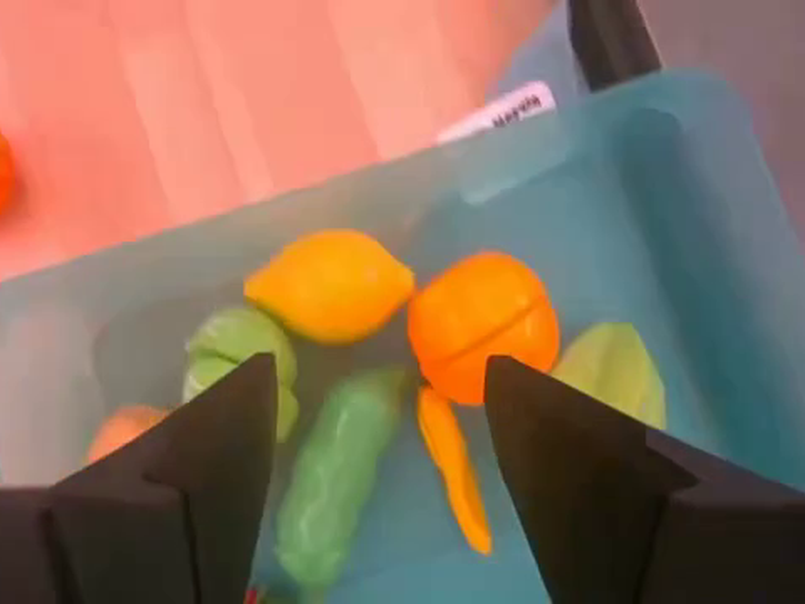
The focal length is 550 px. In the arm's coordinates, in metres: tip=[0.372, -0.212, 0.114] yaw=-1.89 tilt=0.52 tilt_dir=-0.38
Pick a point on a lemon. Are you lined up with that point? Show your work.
Lemon: pixel (329, 282)
Spot straight below the gripper: (343, 385)
Offset right in the image ≈ -0.006 m
Offset up in the image ≈ 0.036 m
Image right, in the arm's axes = (cos(yaw), sin(yaw)) = (cos(-1.89), sin(-1.89)) = (-0.314, -0.949)
Image up, in the arm's axes = (-sin(yaw), cos(yaw)) = (0.949, -0.314)
Move = offset right × image right + offset up × image up = -0.006 × (-0.314, -0.949) + 0.036 × (0.949, -0.314) = (0.036, -0.006) m
Target = tip + move = (0.372, -0.212) + (0.036, -0.006) = (0.408, -0.218) m
Length of the move = √(0.036² + (-0.006)²) = 0.036 m
Lined up (within 0.02 m)? 0.036 ≥ 0.02, so no
